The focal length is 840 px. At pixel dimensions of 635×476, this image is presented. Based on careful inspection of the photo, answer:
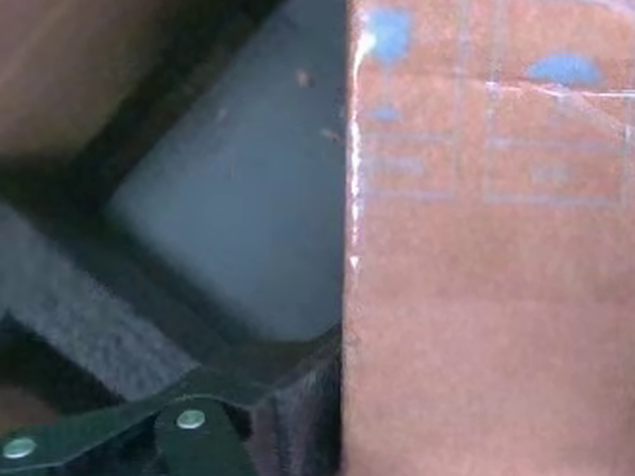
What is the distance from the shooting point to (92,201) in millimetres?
505

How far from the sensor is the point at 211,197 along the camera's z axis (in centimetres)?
50.0

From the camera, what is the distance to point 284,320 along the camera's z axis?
0.502 metres

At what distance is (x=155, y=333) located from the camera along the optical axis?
420 millimetres

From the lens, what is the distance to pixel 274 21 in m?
0.487

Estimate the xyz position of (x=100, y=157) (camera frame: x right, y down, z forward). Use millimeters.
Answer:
(-121, -45, 503)

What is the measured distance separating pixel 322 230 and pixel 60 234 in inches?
5.62

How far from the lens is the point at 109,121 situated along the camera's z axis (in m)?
0.502

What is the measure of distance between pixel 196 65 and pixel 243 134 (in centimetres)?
4.6

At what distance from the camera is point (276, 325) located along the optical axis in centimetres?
50.3

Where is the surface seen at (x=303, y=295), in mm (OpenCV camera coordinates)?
(-7, 34, 500)

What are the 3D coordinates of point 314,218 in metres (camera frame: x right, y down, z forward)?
(0.000, -0.011, 0.496)

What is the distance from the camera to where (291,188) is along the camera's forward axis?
1.626 ft

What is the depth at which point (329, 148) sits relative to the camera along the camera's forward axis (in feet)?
1.612
